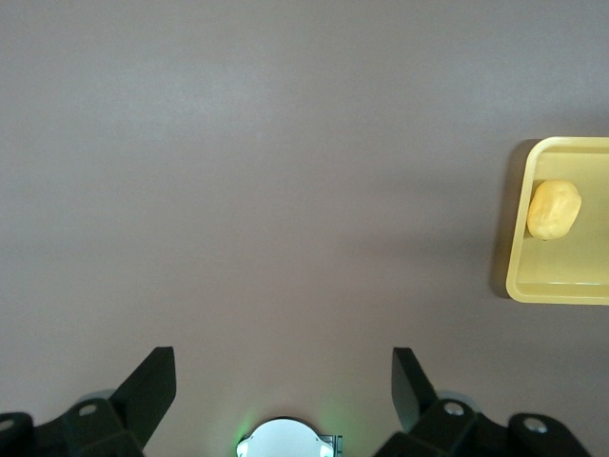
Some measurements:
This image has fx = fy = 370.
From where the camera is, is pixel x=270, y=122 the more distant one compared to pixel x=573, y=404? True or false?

False.

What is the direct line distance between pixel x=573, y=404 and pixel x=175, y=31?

897 millimeters.

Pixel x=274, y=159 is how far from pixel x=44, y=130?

365 millimeters.

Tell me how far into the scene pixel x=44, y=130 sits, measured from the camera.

573 millimeters.

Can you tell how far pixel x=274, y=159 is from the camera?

567 millimeters.

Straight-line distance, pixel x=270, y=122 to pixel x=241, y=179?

99 millimeters.

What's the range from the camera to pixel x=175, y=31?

526 millimeters.

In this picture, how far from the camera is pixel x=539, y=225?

537 millimeters.

